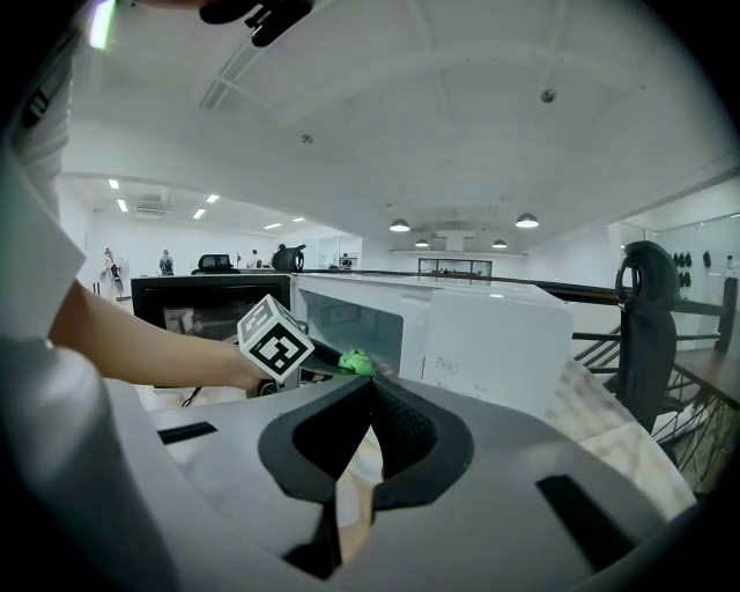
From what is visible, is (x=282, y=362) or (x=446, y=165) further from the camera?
(x=446, y=165)

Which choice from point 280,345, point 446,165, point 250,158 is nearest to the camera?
point 280,345

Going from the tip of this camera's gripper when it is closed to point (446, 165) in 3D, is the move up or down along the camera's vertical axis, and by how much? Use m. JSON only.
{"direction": "up", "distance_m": 3.032}

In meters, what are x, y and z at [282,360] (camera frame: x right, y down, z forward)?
(-0.112, 0.088, 0.196)

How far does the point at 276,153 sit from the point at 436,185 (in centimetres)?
401.7

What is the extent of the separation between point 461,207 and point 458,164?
2.052 metres

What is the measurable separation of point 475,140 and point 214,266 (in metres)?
4.733

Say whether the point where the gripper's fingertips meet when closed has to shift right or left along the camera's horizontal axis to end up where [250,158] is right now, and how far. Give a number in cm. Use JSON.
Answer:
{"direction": "left", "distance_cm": 219.9}

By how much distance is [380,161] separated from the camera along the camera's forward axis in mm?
3541

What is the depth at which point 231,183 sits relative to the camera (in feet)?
7.596

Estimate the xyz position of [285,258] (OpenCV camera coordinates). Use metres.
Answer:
(-0.562, -0.205, 1.044)

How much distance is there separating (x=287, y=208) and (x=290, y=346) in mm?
4227

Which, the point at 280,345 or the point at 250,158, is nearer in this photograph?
the point at 280,345

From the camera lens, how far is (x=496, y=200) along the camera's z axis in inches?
167.91

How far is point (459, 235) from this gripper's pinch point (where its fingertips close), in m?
7.305

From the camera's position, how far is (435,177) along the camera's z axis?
3963mm

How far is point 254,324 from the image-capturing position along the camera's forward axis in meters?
0.195

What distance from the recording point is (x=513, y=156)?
8.272 ft

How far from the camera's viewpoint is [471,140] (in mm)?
2528

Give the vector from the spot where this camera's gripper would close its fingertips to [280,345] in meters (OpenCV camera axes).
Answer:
(-0.106, 0.014, 0.088)

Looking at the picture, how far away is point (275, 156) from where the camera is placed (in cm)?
263.3

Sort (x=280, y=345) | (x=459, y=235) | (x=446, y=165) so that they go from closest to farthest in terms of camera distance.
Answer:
(x=280, y=345), (x=446, y=165), (x=459, y=235)

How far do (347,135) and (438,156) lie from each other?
6.683 ft

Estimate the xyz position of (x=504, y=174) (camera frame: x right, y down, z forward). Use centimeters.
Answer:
(319.8, -281.4, 314.2)

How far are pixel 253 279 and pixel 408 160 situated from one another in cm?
445.5

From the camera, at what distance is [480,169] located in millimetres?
3283
